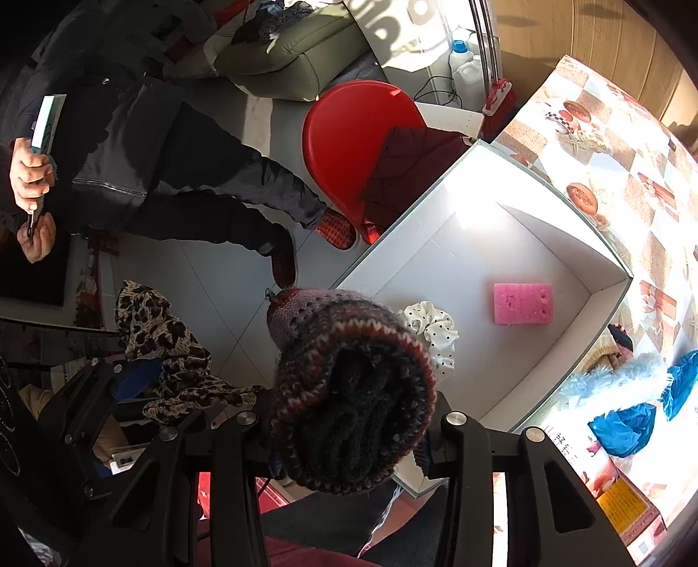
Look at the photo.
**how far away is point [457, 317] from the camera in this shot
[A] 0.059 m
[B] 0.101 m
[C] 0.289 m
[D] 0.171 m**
C

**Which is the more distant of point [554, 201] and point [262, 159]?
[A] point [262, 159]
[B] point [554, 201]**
A

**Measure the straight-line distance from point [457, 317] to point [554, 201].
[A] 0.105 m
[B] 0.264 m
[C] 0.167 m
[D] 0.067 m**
C

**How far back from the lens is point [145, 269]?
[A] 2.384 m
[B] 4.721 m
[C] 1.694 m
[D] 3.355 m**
C

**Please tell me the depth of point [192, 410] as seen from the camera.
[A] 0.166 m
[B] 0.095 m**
B

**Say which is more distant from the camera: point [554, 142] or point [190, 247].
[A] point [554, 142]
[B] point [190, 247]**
B

